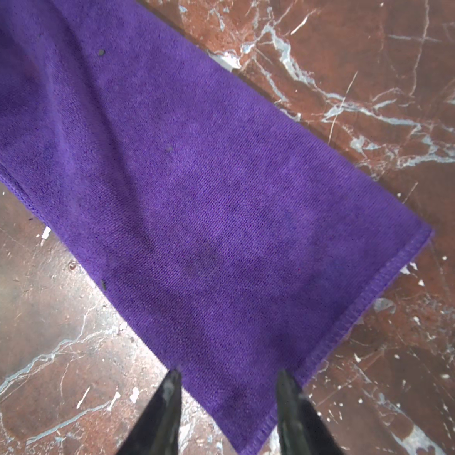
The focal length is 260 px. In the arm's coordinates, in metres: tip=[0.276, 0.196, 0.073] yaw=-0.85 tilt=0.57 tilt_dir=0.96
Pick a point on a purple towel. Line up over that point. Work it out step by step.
Purple towel: pixel (236, 238)
Going straight down, the gripper lands at: (236, 336)
Error right in the image ≈ 0.000 m
Error up in the image ≈ 0.052 m
Image right, in the arm's axes = (cos(yaw), sin(yaw)) = (cos(-0.85), sin(-0.85)) = (0.660, -0.751)
Image up, in the arm's axes = (-sin(yaw), cos(yaw)) = (0.751, 0.660)
Move = error right · image right + error up · image up = 0.000 · (0.660, -0.751) + 0.052 · (0.751, 0.660) = (0.039, 0.034) m
Goal = tip + move = (0.276, 0.196) + (0.039, 0.034) = (0.315, 0.230) m
Length of the move = √(0.039² + 0.034²) = 0.052 m
Lined up before the move (within 0.02 m)? 0.052 ≥ 0.02, so no
